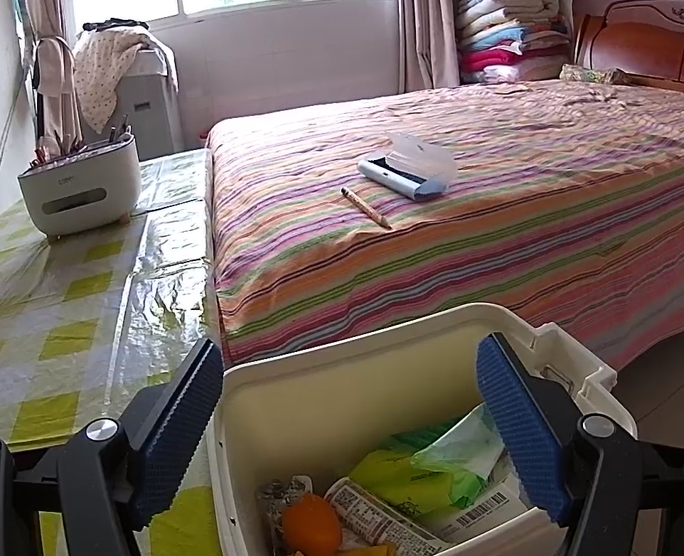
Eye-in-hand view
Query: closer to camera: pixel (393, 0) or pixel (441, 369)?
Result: pixel (441, 369)
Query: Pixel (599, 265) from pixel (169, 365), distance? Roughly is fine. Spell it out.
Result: fifty-seven centimetres
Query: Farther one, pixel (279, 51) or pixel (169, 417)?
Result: pixel (279, 51)
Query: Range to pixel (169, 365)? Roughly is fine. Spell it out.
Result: thirty centimetres
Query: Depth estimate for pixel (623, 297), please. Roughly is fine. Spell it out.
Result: sixty centimetres
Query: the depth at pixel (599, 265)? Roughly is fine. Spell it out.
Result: fifty-six centimetres
